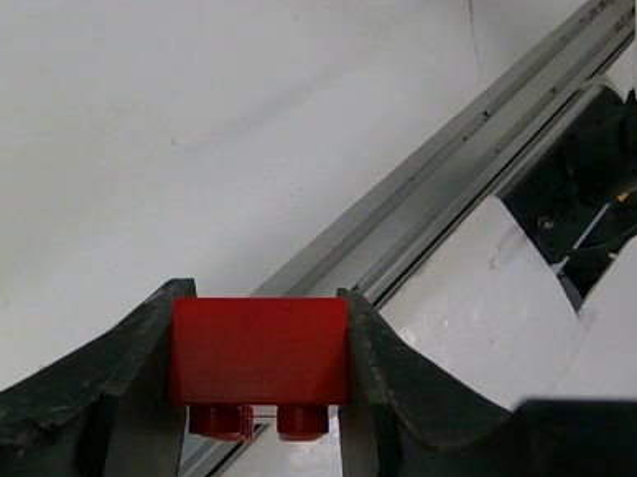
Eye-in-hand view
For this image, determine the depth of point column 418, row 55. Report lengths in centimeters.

about 53.5 centimeters

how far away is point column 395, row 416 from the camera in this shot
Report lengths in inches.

about 3.0 inches

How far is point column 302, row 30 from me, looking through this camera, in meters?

about 0.484 meters

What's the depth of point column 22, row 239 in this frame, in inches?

about 14.1 inches

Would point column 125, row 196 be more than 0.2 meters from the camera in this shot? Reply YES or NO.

YES

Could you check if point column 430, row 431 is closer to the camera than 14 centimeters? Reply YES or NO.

YES

